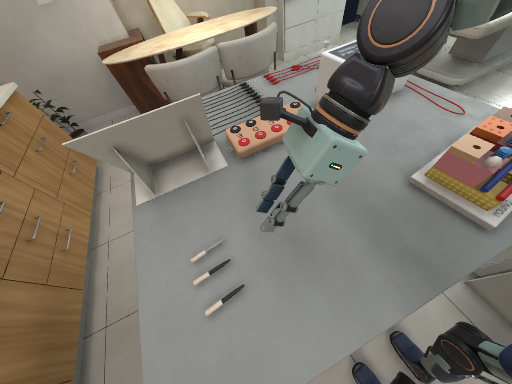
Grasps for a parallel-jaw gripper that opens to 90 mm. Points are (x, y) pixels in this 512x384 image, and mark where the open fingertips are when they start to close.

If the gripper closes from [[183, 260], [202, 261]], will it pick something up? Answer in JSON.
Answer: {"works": false, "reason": "slips"}

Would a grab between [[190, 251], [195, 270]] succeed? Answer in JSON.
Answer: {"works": true}

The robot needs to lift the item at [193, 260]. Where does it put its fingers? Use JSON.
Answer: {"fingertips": [[197, 245], [207, 263]]}

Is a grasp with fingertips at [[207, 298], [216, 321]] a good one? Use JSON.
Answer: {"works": true}

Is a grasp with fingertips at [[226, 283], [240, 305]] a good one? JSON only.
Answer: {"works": true}

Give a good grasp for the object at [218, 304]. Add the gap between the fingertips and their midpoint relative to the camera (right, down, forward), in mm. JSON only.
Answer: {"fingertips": [[214, 294], [224, 314]], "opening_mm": 40, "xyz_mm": [-70, 213, 346]}

